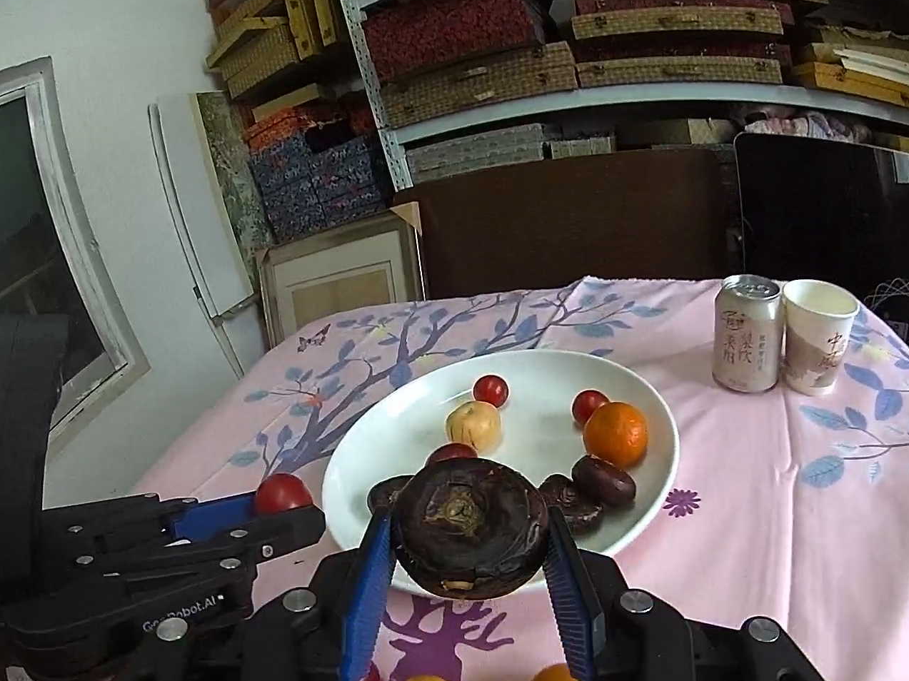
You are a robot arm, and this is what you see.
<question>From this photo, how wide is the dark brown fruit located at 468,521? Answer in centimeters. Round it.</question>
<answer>4 centimeters</answer>
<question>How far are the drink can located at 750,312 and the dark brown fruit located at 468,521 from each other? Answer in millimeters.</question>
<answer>304 millimeters</answer>
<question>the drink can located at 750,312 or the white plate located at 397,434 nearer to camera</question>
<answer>the drink can</answer>
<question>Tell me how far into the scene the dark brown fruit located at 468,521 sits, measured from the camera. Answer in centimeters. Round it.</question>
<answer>11 centimeters</answer>
